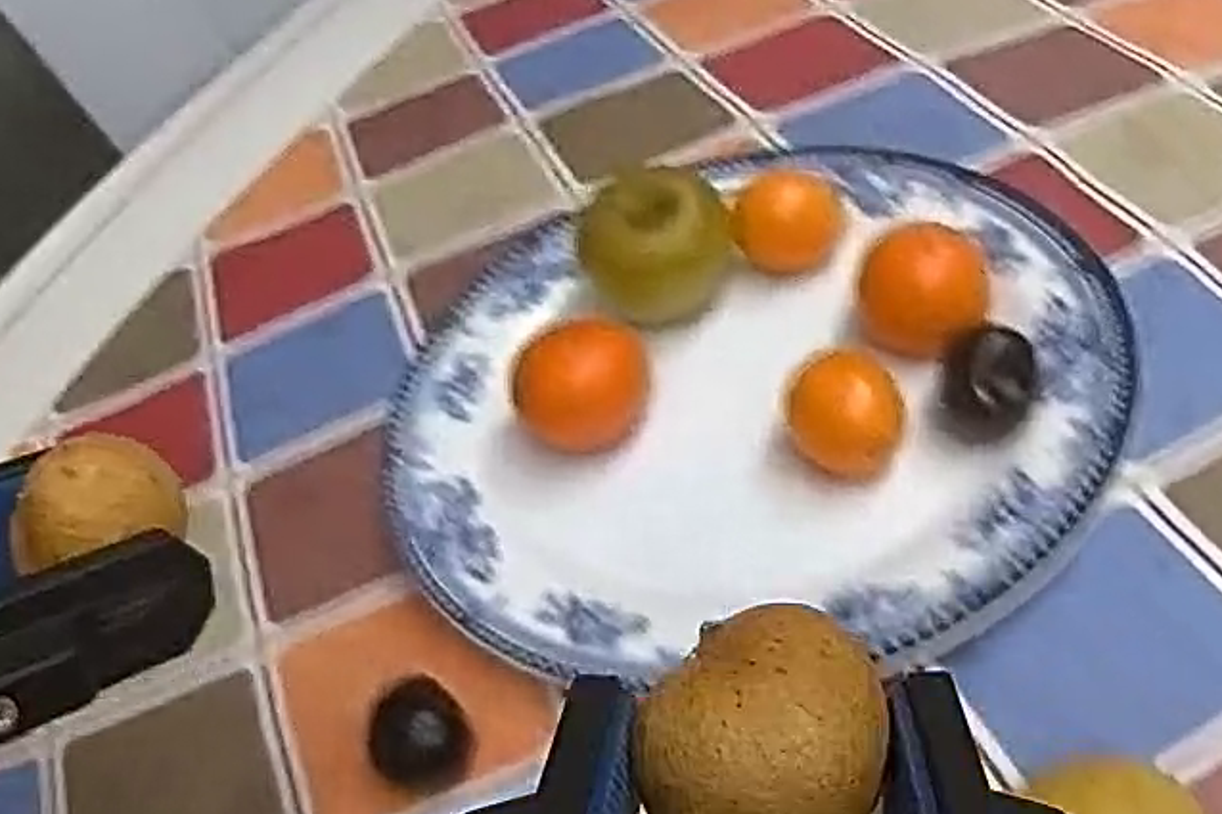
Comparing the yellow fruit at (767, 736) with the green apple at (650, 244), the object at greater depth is the green apple.
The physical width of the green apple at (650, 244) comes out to 46 mm.
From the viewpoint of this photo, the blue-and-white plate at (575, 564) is 301 mm away.
